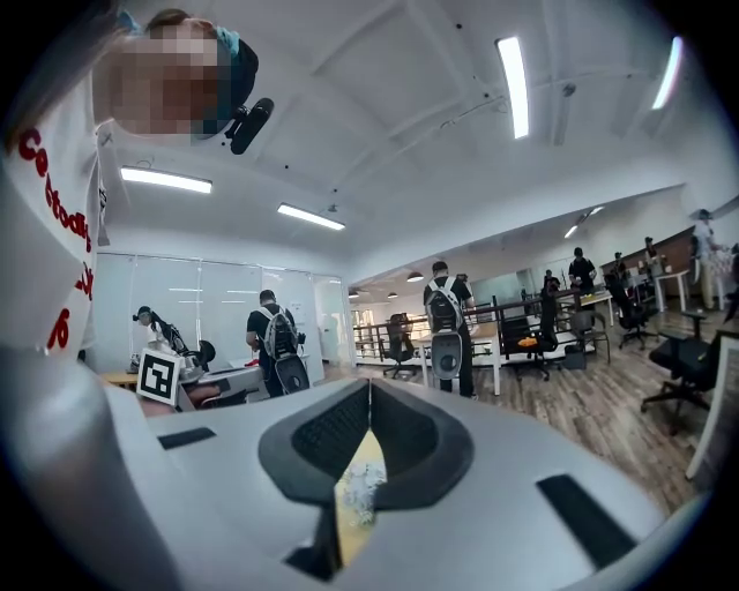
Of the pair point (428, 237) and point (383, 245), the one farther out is point (383, 245).
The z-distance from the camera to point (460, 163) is 266 cm.
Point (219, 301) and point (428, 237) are 398 cm apart.
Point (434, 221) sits 315 cm from the camera.
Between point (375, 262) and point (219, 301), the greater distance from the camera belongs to point (375, 262).
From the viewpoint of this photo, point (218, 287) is 245 cm away.
